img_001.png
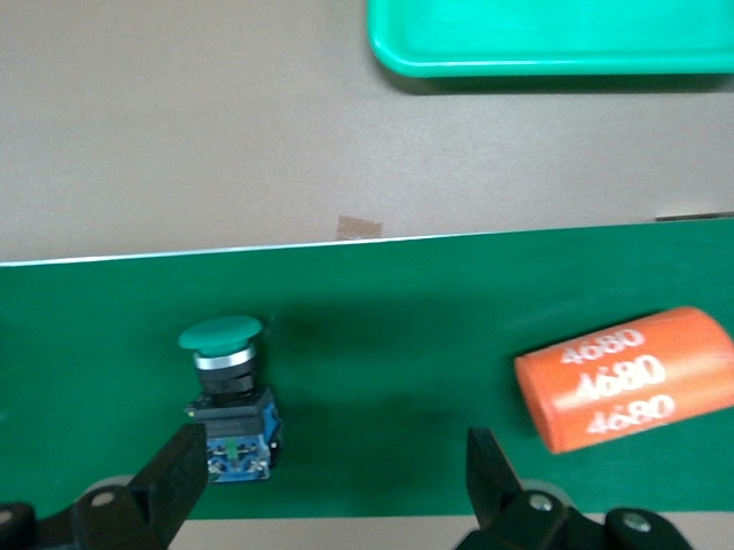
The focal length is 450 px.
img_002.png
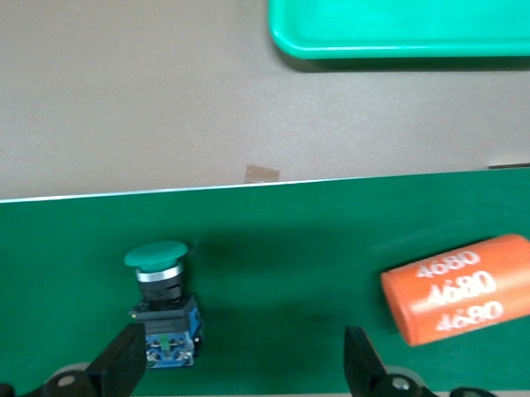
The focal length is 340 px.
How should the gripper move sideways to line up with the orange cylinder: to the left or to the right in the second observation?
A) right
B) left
A
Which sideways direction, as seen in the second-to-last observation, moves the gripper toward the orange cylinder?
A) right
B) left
A
